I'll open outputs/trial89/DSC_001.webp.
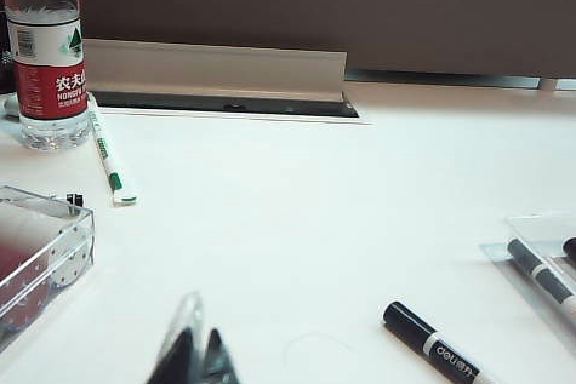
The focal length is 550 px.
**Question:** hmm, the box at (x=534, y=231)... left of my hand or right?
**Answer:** Right

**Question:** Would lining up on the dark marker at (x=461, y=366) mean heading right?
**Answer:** Yes

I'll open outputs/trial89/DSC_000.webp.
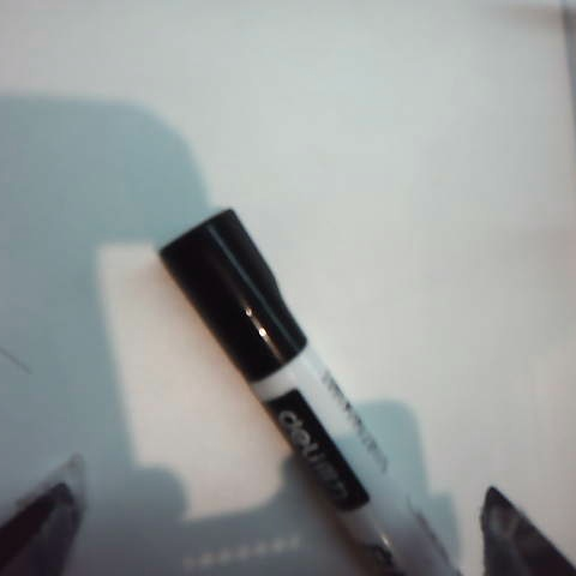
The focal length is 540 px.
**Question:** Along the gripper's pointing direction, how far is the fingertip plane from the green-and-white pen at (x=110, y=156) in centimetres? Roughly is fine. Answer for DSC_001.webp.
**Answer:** 37 cm

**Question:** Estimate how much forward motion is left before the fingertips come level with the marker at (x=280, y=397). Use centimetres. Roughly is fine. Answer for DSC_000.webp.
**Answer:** 2 cm

